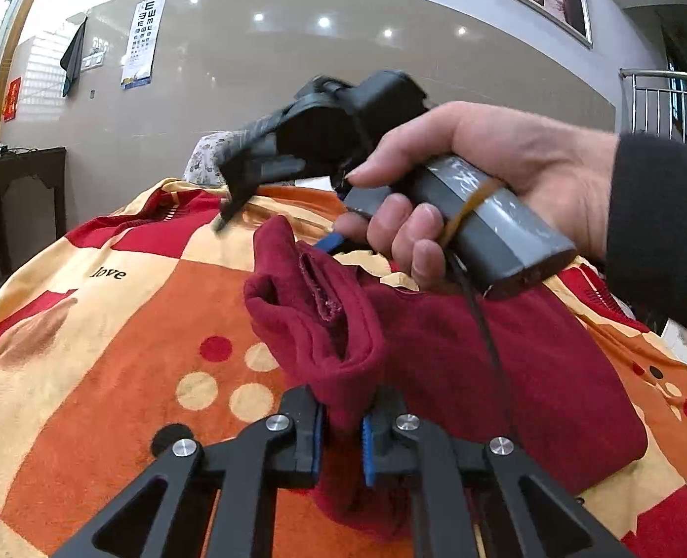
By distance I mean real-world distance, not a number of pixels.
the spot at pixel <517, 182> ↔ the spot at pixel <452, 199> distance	0.032 metres
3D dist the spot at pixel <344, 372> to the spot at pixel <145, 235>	0.393 metres
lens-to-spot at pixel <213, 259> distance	0.332 metres
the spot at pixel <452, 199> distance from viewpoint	0.121 metres
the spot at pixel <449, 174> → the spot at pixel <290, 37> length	1.399 metres
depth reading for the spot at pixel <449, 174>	0.125 metres
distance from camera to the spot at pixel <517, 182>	0.113 metres
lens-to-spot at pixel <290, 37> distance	1.023 metres
